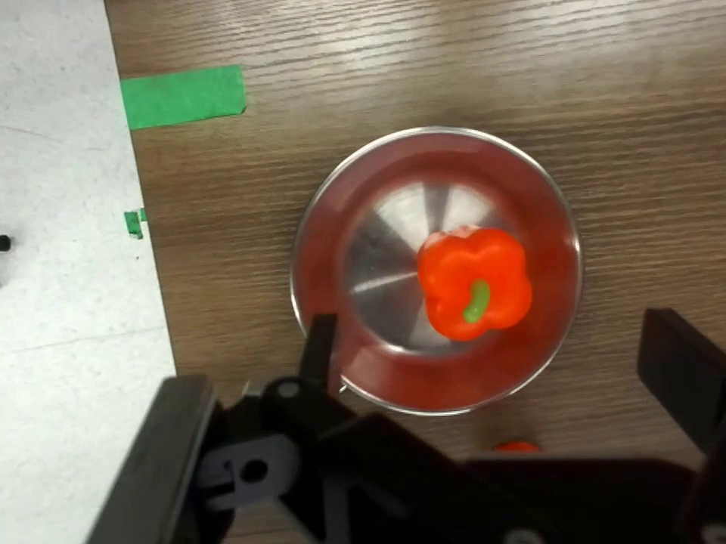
sensor-to-red artificial pepper near column 475, row 284 distance: 23.2 cm.
the red artificial pepper near column 475, row 284 real width: 4.4 cm.
